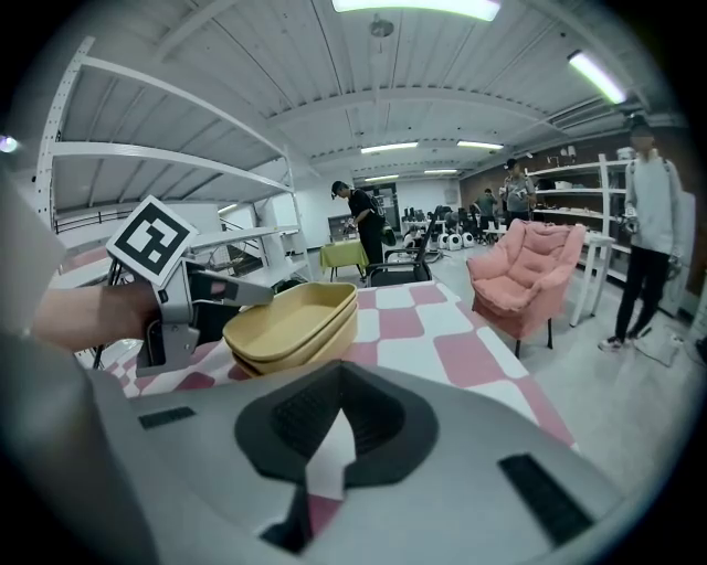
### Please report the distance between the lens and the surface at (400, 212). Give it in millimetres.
About 5243 millimetres.

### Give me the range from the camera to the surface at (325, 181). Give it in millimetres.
Roughly 4865 millimetres from the viewpoint.

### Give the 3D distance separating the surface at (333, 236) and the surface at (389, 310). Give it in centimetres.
They're about 530.6 centimetres apart.

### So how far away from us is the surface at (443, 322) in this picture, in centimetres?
It's 22.7 centimetres away.

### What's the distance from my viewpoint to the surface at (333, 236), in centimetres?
It's 534.6 centimetres away.

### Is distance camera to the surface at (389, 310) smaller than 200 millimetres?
no

